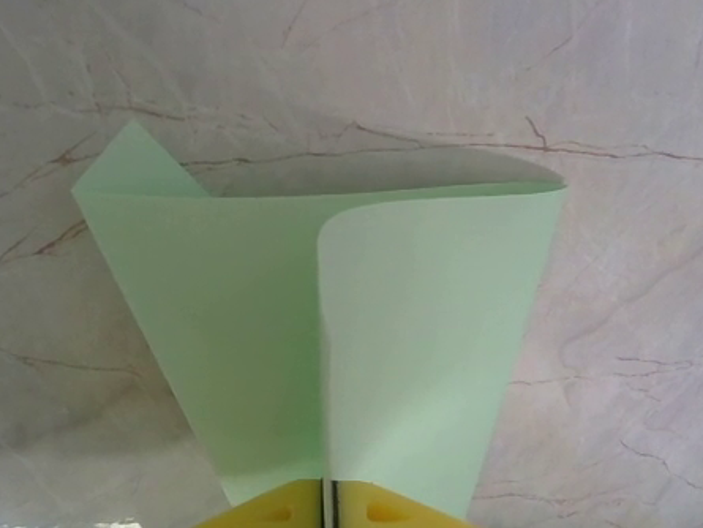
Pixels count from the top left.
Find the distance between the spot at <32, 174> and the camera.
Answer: about 0.073 m
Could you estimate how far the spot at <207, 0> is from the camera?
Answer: about 0.074 m
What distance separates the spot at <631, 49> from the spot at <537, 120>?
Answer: about 0.021 m
